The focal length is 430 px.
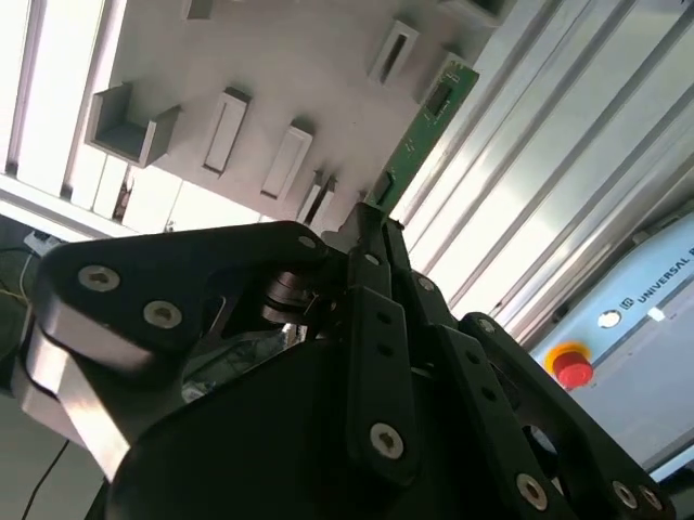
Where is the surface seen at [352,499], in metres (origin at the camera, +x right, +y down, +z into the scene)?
(0.001, 0.035, 0.061)

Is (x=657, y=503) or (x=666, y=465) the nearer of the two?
(x=657, y=503)

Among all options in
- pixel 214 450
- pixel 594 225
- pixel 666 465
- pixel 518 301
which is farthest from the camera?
pixel 666 465

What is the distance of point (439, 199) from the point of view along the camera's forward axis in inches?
12.90

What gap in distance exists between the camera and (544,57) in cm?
27.7

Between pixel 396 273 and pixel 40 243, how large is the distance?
1.41m

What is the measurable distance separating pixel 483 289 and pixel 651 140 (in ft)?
0.54

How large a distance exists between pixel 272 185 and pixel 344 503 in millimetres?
263

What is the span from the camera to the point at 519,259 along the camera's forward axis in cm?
35.3

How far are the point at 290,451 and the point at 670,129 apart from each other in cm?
35.4

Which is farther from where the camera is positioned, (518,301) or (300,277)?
(518,301)

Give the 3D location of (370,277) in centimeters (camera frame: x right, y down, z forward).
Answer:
(0.7, 0.6, 11.5)

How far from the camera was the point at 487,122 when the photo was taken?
0.30 metres

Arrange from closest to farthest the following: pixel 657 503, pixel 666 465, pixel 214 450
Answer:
1. pixel 214 450
2. pixel 657 503
3. pixel 666 465

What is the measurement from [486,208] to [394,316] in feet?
0.84

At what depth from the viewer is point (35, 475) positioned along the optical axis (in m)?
1.26

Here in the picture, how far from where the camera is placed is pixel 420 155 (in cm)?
15.9

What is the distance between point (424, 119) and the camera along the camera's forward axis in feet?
0.54

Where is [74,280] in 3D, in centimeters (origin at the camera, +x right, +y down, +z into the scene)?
(-4.6, 0.4, 7.2)

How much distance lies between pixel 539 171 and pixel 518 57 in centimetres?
8.2

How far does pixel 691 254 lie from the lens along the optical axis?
310 millimetres

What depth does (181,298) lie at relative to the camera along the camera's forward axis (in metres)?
0.08
